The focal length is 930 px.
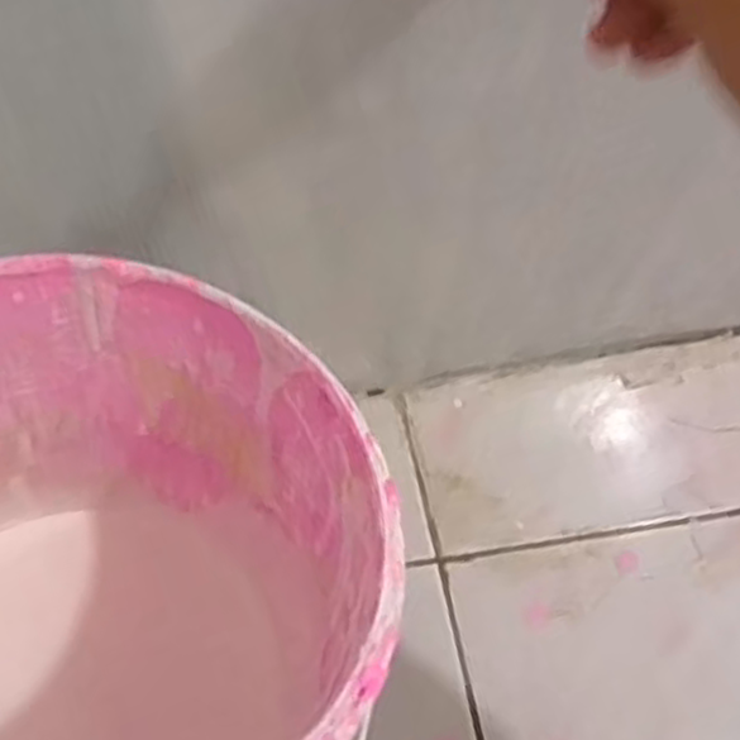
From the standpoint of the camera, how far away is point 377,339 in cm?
66.2

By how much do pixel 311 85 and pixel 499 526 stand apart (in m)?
0.393

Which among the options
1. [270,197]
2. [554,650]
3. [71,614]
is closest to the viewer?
[71,614]

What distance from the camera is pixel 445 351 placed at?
2.339ft

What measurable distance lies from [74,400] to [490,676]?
0.419 m

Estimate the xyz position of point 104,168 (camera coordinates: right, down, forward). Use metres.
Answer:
(-0.132, -0.099, 0.453)

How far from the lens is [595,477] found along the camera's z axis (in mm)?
733

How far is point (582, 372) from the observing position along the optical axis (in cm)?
77.7

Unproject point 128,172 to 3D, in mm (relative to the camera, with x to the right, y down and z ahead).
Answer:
(-121, -98, 457)

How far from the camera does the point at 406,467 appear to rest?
0.725 m

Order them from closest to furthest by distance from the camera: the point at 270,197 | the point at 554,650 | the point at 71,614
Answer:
the point at 71,614, the point at 270,197, the point at 554,650

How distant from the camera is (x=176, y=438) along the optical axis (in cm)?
36.8

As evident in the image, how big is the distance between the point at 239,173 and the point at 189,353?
0.581 ft

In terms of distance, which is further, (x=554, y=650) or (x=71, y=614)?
(x=554, y=650)

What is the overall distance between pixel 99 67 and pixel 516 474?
1.496 ft

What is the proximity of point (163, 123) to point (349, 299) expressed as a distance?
7.70 inches

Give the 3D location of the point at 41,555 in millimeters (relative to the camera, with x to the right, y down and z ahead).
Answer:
(-148, 84, 404)

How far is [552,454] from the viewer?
74.0 cm

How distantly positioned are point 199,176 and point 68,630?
0.228 m

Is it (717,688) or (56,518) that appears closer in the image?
(56,518)

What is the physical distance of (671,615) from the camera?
69.4 cm

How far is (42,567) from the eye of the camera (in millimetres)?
403
